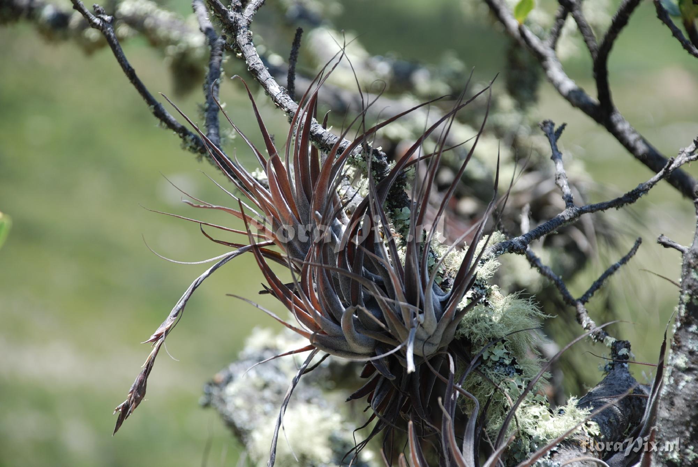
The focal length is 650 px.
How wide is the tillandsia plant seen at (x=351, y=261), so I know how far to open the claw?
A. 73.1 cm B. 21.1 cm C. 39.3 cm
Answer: B
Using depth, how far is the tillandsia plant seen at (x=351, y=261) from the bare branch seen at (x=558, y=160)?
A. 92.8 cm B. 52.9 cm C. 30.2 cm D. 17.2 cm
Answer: D
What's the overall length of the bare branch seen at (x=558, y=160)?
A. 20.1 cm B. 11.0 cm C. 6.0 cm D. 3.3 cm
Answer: C
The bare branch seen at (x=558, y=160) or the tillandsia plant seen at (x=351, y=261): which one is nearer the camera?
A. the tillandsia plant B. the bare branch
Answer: A
